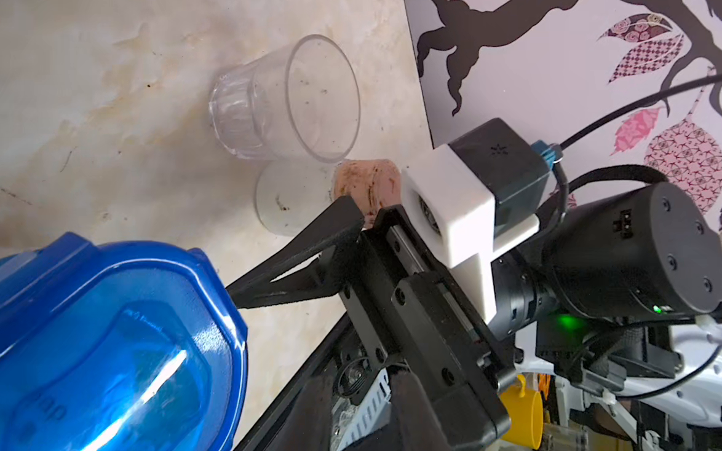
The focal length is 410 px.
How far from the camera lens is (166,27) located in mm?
273

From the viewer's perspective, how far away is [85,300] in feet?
0.36

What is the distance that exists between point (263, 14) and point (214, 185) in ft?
0.50

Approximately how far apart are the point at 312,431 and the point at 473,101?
0.68m

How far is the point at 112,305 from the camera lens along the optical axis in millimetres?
116

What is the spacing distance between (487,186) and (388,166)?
0.546 feet

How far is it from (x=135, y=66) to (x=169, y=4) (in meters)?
0.05

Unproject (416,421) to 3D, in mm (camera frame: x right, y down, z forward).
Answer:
(10, 34, 83)

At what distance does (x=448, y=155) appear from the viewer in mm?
153

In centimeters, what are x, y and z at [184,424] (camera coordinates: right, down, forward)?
(-5.4, 5.6, 13.6)

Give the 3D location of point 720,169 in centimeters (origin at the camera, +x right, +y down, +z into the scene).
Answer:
(48.8, -7.4, 55.8)

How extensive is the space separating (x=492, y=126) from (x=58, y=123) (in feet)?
0.76

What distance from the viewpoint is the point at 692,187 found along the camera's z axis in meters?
0.58

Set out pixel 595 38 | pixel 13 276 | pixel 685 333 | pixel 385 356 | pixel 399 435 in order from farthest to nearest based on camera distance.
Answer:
pixel 595 38, pixel 685 333, pixel 385 356, pixel 13 276, pixel 399 435

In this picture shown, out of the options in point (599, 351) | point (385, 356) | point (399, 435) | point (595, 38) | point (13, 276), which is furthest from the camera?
point (595, 38)

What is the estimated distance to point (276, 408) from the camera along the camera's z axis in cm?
37.5

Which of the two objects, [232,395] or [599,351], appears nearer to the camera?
[232,395]

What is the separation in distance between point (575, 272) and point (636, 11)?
1.607 ft

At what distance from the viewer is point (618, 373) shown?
288 mm

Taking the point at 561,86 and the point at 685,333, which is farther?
the point at 561,86

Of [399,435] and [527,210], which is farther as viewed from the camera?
[527,210]

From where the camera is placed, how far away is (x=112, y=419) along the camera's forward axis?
118 mm

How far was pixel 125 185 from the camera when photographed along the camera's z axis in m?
0.26
